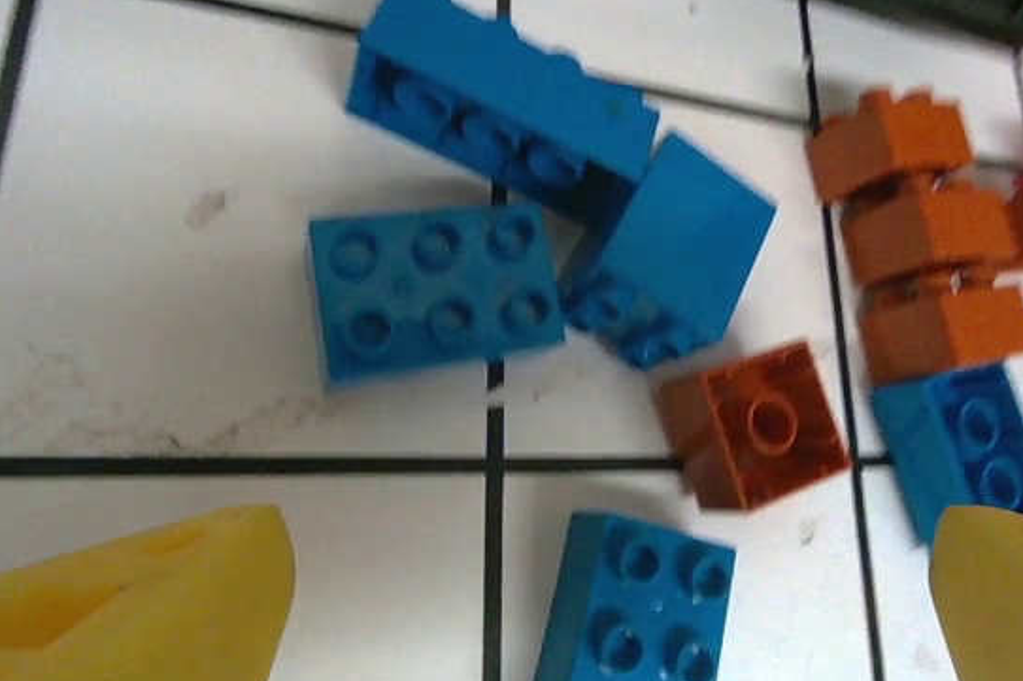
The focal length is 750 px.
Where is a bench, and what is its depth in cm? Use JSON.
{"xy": [185, 380], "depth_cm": 14.3}
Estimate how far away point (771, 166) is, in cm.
21.7
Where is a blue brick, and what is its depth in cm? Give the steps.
Position in the image: (633, 614)
Edges: (550, 612), (722, 640)
Size in pixels = √((722 − 550)² + (640 − 612)²) = 174 px
True size ≈ 3.6 cm
Distance = focal length × true size / size in pixels = 750 × 3.6 / 174 = 15.5 cm
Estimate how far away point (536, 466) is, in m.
0.166
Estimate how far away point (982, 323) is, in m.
0.191
